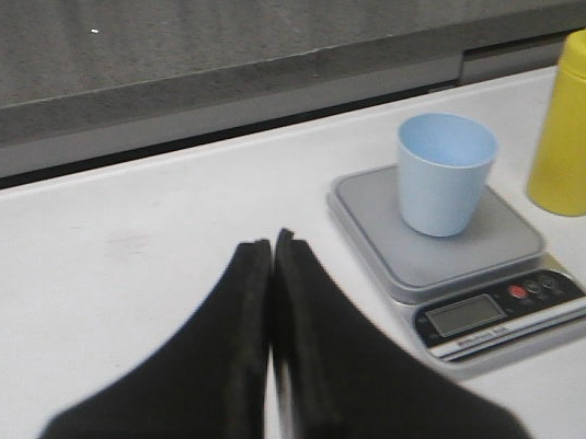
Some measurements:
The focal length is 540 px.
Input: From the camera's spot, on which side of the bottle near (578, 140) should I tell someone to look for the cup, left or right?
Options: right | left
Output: left
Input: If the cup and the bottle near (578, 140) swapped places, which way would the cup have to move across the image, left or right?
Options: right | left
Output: right
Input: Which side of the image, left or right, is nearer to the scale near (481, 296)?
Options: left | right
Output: right
